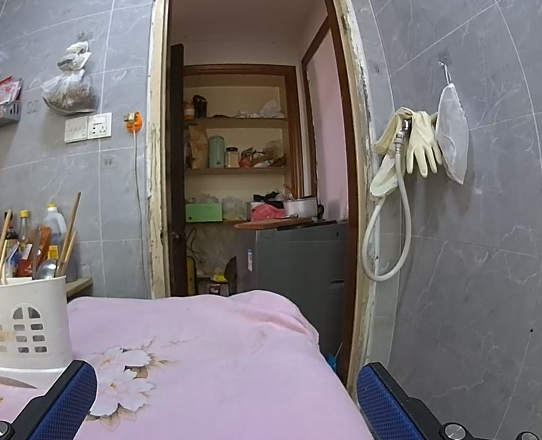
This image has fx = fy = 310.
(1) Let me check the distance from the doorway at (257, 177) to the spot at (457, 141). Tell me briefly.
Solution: Around 175.7 centimetres, point to point.
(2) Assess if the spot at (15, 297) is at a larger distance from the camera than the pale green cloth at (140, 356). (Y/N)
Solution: I don't see any pale green cloth in this image.
